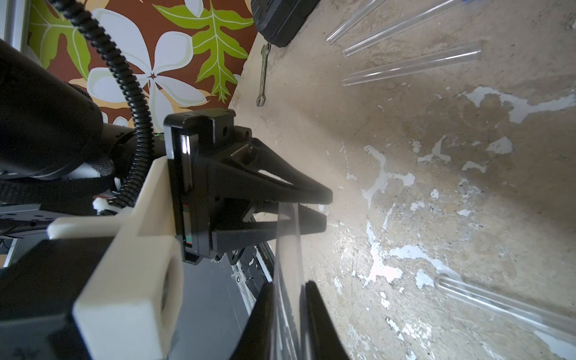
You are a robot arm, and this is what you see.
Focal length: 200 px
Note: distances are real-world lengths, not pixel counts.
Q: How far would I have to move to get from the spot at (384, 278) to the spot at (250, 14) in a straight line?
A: I'd say 0.66 m.
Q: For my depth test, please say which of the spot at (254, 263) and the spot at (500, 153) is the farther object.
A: The spot at (254, 263) is the farther one.
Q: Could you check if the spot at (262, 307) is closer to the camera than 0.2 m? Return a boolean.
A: true
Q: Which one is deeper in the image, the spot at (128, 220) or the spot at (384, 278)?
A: The spot at (384, 278) is further.
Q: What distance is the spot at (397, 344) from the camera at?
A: 0.20 m.
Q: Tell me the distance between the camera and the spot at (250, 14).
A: Its depth is about 0.56 m.
